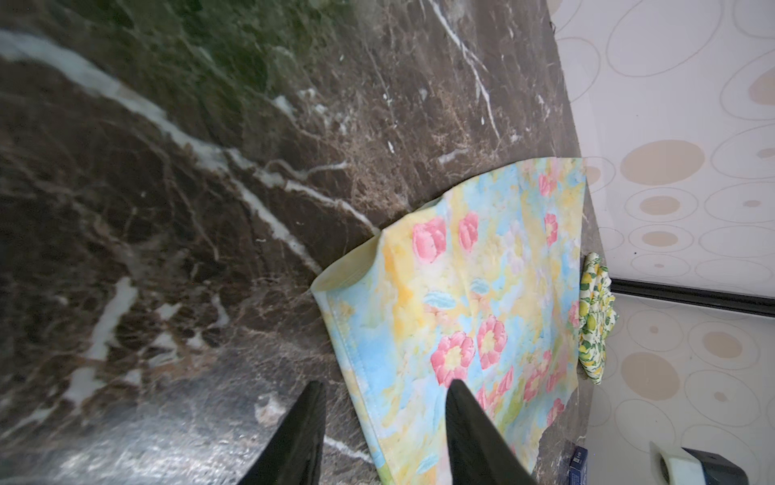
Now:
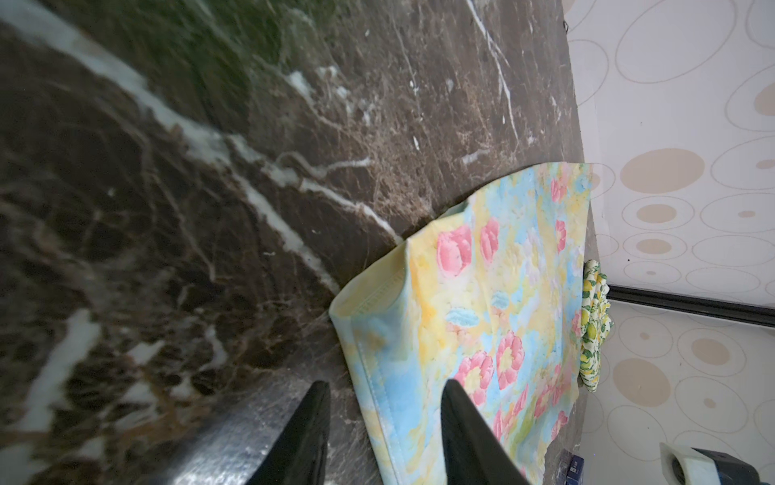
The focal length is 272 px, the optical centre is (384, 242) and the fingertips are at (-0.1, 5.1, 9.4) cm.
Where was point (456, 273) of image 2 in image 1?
[431, 260]
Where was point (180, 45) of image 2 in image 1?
[189, 84]
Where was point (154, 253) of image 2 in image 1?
[174, 238]
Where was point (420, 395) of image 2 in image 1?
[393, 361]
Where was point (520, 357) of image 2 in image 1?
[502, 340]
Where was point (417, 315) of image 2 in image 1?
[393, 295]
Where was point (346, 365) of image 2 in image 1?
[327, 333]
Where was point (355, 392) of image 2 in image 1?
[336, 356]
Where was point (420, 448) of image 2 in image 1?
[394, 407]
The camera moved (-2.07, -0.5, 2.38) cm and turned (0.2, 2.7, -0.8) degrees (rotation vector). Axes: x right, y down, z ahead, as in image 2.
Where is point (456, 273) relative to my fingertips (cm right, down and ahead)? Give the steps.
Same point in image 1: (431, 260)
Lens distortion: small
Corrected for the turn = (431, 260) rotated by (-0.2, -2.7, 0.8) degrees = (418, 261)
Parallax in x = 418 − 456 = -38 px
Pixels from centre = 418 − 384 = 34 px
Depth = (focal length × move right − pixels from centre × move ahead) ÷ parallax = (272 × (-2.07) − 34 × 2.38) ÷ (-38) = (-563.04 − 80.92) ÷ (-38) = -643.96 ÷ (-38) = 16.9 cm
Right of the camera = (x − centre x) × depth ÷ focal length = (456 − 384) × 16.9 ÷ 272 = 4.5 cm
Down from the camera = (y − centre y) × depth ÷ focal length = (273 − 242) × 16.9 ÷ 272 = 1.9 cm
Offset = (right, down, depth) − fingertips = (4.5, 1.9, 16.9) − (-0.1, 5.1, 9.4) = (4.6, -3.2, 7.5) cm
Between the fingers? no
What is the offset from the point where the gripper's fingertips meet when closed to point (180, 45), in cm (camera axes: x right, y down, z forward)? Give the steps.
Same point in image 1: (189, 84)
Lens distortion: small
Corrected for the turn = (189, 84) rotated by (-0.2, -2.7, 0.8) degrees = (172, 77)
Parallax in y = 77 − 45 = 32 px
Pixels from centre = 77 − 242 = -165 px
Depth = (focal length × move down − pixels from centre × move ahead) ÷ parallax = (272 × (-0.5) − (-165) × 2.38) ÷ 32 = (-136 − (-392.7)) ÷ 32 = 256.7 ÷ 32 = 8.0 cm
Right of the camera ≈ -6.0 cm
Down from the camera ≈ -5.5 cm
Offset = (right, down, depth) − fingertips = (-6.0, -5.5, 8.0) − (-0.1, 5.1, 9.4) = (-5.9, -10.6, -1.4) cm
Between the fingers? no
